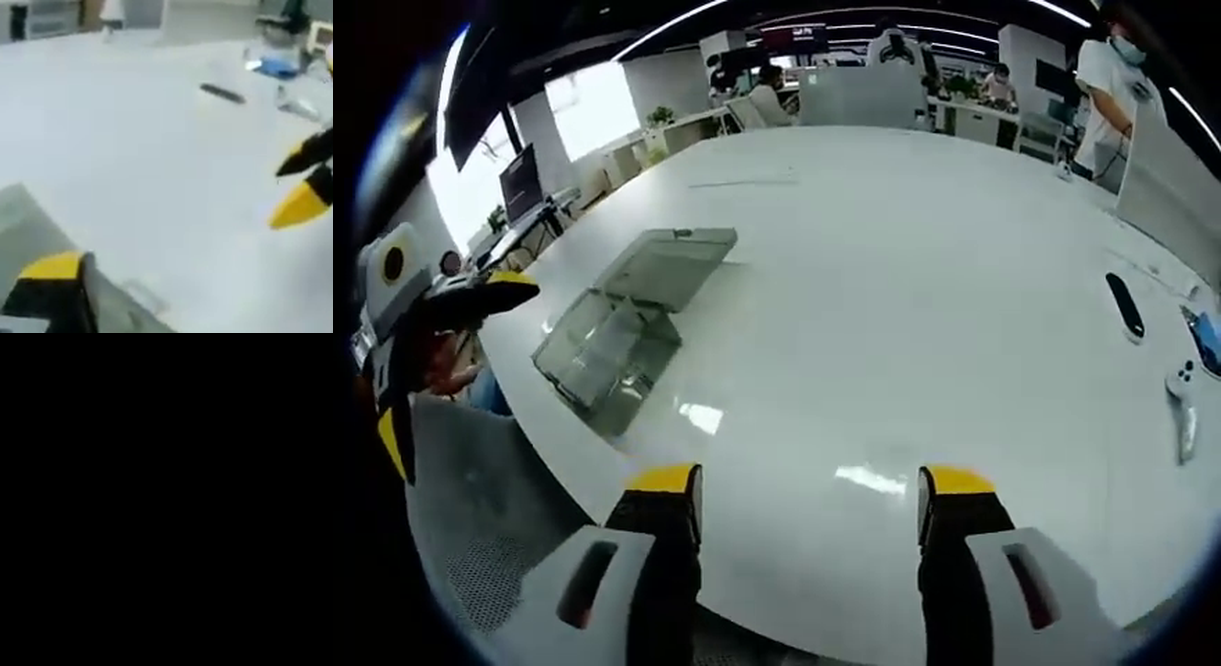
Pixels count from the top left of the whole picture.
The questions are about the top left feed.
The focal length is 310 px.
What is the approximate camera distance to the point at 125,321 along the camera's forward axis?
0.20 meters

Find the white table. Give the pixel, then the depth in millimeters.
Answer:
(123, 132), 515 millimeters

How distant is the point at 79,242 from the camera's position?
12.28 inches

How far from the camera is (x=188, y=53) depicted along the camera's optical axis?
104.9 centimetres

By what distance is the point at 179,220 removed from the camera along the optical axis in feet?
1.15

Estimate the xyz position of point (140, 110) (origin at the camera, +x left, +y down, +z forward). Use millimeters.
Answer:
(53, -105, 596)

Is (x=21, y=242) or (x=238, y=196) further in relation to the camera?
(x=238, y=196)

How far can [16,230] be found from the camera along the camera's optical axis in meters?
0.27

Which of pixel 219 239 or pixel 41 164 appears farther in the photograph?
pixel 41 164

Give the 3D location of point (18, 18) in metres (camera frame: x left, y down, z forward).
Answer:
(1.523, -1.265, 2.496)

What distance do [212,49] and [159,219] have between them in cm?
97.9

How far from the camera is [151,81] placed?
751mm

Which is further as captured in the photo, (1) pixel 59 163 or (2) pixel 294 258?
(1) pixel 59 163

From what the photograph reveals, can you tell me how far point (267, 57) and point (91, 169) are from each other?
0.80 metres

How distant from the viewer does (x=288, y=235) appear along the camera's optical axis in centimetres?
33.1

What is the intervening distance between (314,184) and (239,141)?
29.8 cm

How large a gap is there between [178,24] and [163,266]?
101.0cm

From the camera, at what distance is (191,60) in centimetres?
96.2
